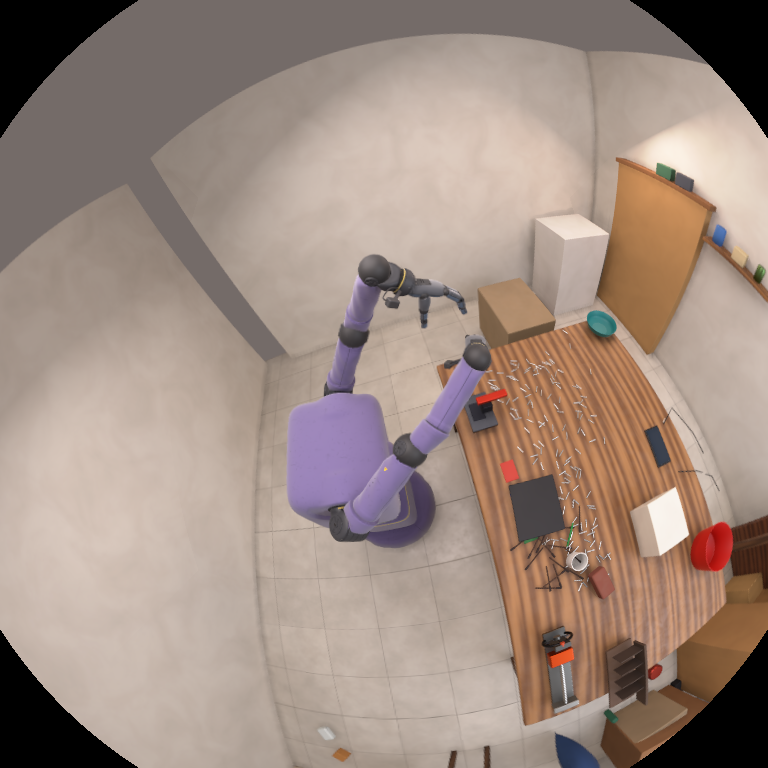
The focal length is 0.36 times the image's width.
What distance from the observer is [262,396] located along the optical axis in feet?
9.104

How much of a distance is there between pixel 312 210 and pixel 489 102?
1.639m

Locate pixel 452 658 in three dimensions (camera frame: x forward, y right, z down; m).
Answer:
(1.057, 0.426, 1.708)

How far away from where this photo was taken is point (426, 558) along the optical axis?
151.9 cm

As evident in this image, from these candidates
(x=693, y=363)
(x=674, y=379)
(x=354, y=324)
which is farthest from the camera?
(x=674, y=379)

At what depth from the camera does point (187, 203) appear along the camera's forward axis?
1.424m

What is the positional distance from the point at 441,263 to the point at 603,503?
2.235m

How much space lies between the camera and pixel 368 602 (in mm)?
1425

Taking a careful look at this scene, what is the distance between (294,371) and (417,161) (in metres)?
2.338

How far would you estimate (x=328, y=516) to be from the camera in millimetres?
850

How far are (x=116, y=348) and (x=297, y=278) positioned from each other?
1.593 meters

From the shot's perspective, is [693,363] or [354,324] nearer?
[354,324]

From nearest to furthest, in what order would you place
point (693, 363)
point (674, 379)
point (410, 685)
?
1. point (410, 685)
2. point (693, 363)
3. point (674, 379)

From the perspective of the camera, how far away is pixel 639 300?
64.10 inches

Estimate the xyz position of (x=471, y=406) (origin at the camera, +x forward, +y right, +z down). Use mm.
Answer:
(1206, 399, 103)

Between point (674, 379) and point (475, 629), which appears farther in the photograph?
point (674, 379)

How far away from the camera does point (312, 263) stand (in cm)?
213.9

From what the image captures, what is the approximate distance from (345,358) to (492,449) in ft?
2.417

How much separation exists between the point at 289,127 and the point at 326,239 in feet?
3.226

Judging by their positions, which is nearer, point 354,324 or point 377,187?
point 354,324

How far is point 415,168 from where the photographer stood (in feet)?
5.249

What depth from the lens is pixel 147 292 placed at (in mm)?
1426

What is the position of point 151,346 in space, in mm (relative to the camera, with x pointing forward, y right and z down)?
(1430, -1631, -263)
